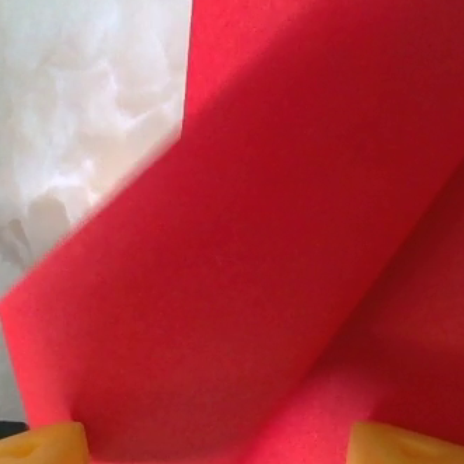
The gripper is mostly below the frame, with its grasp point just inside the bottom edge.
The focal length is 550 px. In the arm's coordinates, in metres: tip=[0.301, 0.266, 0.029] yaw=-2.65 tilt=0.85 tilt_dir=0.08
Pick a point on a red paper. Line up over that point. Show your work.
Red paper: at (360, 48)
Spot straight below the gripper: (222, 446)
Offset right in the picture ~ 0.021 m
Offset up in the picture ~ 0.064 m
Picture right, in the arm's axes = (cos(yaw), sin(yaw)) = (cos(-2.65), sin(-2.65)) = (-0.882, -0.472)
Picture up, in the arm's axes = (-sin(yaw), cos(yaw)) = (0.472, -0.882)
Move = offset right * picture right + offset up * picture up = 0.021 * (-0.882, -0.472) + 0.064 * (0.472, -0.882) = (0.012, -0.066) m
Goal = tip + move = (0.301, 0.266) + (0.012, -0.066) = (0.313, 0.200) m
Length of the move = sqrt(0.012**2 + (-0.066)**2) = 0.067 m
Already lined up (within 0.02 m)? 0.067 >= 0.02, so no
